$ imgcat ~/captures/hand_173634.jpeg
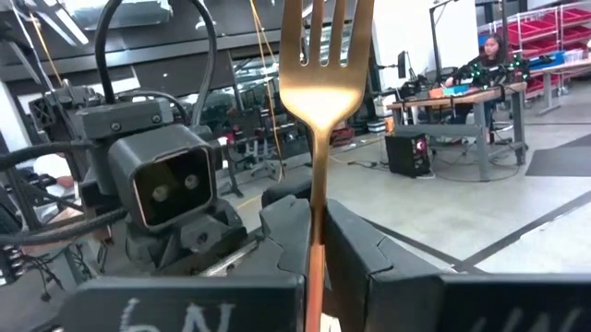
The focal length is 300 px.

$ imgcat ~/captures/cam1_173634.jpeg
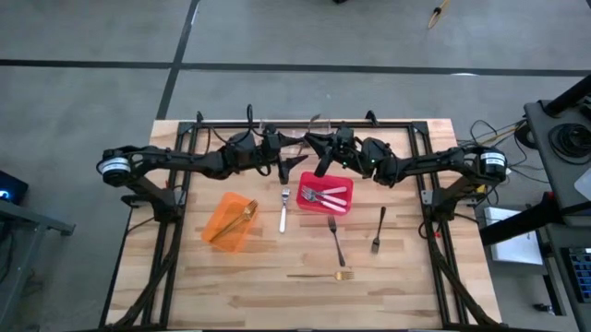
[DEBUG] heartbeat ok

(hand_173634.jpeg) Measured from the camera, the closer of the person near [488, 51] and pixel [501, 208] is pixel [501, 208].
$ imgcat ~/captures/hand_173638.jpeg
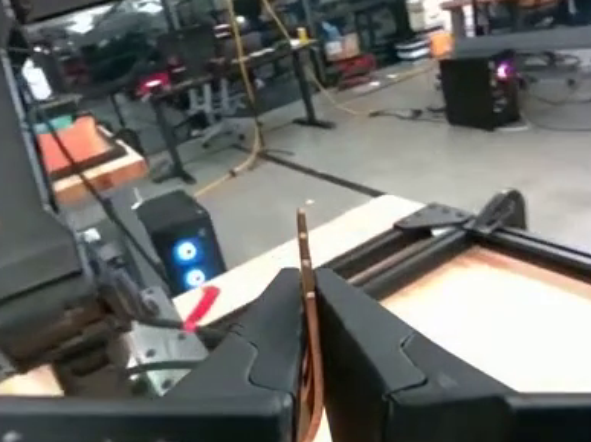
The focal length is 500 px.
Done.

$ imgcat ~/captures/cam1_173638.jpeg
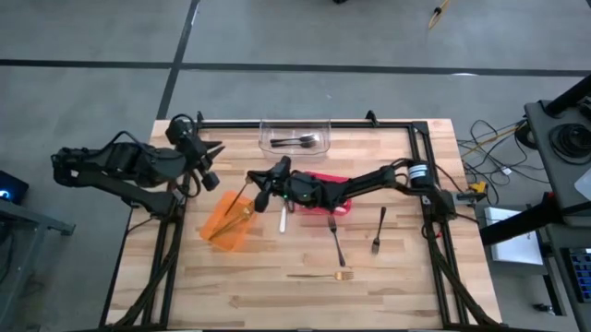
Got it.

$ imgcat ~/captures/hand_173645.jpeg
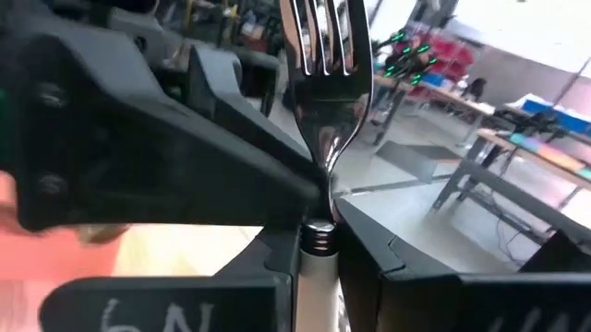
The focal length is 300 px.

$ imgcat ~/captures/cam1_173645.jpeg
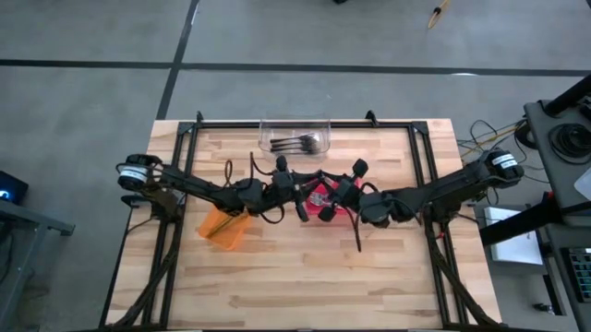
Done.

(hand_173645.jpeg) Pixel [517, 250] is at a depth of 2.50 m.
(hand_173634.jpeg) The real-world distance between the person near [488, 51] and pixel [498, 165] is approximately 1.18 m.
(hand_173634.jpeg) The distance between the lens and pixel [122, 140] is 0.17 m.
